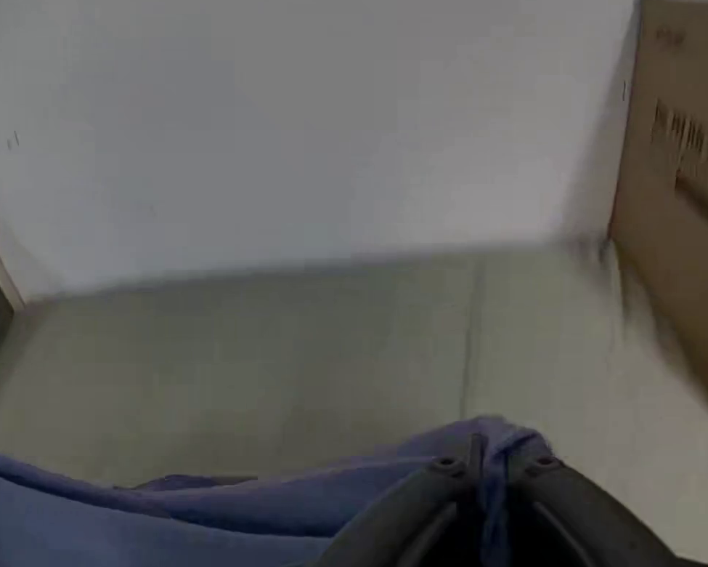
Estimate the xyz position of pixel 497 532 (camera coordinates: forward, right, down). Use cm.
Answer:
(8.3, 3.0, 6.0)

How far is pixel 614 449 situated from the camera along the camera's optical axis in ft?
1.22

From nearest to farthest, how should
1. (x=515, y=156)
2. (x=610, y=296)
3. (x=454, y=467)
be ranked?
(x=454, y=467) → (x=610, y=296) → (x=515, y=156)

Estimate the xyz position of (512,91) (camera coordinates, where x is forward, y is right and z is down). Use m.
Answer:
(0.590, 0.242, -0.317)

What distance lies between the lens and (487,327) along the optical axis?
574mm

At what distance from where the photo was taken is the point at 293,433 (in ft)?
1.62

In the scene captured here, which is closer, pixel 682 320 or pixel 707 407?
pixel 707 407

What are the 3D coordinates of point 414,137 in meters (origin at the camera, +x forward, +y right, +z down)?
(0.660, 0.092, -0.243)

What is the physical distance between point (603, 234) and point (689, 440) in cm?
48.8

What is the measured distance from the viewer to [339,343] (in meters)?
0.61

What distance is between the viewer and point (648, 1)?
1.428 ft

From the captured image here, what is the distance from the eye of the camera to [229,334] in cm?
67.3

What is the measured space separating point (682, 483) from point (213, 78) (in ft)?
2.86

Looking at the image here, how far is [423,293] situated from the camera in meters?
0.66

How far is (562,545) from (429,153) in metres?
0.68

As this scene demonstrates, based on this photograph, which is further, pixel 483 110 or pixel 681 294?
pixel 483 110

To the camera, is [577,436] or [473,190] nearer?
[577,436]

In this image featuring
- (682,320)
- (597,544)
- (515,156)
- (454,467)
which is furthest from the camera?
(515,156)

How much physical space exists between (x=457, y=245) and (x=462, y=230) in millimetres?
30

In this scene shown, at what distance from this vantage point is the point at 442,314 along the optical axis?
61.5 centimetres

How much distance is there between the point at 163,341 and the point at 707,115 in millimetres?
899

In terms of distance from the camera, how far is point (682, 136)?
0.42m
